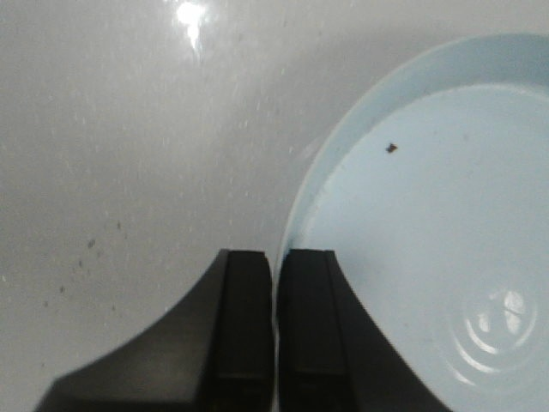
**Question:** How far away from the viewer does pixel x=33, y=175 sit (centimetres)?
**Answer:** 15

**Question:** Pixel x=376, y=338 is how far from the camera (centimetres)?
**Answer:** 8

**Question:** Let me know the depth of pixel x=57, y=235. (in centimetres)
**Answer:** 15

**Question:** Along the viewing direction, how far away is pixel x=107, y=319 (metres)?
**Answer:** 0.15

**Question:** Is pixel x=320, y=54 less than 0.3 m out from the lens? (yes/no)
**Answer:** yes

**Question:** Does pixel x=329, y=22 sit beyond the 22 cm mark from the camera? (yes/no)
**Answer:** no

